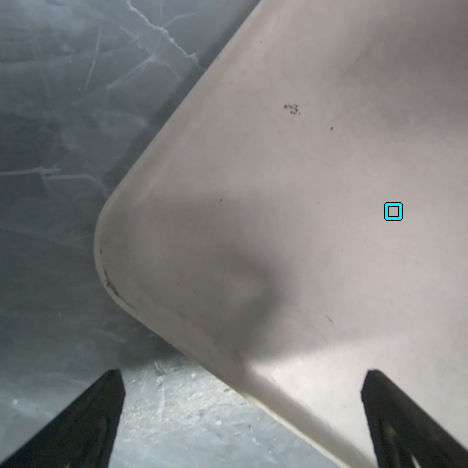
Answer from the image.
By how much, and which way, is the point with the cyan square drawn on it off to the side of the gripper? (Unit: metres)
Right: 0.084 metres
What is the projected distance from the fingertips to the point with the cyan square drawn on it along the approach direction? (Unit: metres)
About 0.074 metres
